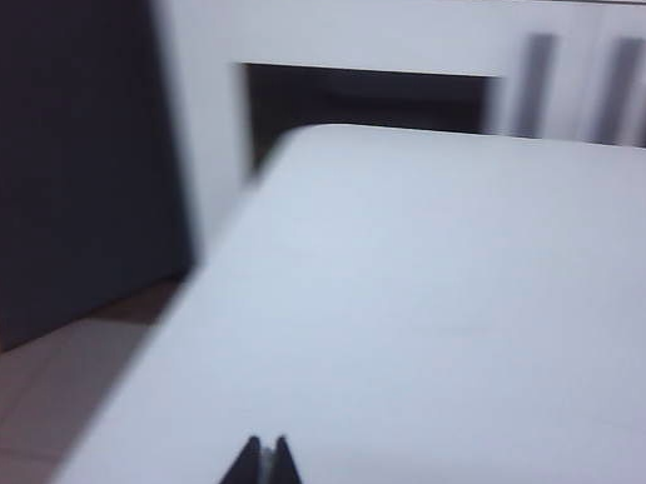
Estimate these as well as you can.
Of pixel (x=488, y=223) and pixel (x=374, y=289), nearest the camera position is pixel (x=374, y=289).
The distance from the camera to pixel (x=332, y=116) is 59.9 centimeters.
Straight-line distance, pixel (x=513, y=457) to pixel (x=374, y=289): 12.1 centimeters.
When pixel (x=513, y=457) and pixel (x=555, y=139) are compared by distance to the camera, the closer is pixel (x=513, y=457).
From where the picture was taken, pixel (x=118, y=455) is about 23.0 centimeters away.
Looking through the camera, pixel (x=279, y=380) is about 26.5 centimeters away.
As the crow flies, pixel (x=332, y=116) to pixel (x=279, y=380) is 38.9 centimeters.
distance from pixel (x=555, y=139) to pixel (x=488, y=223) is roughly 23.1 centimeters
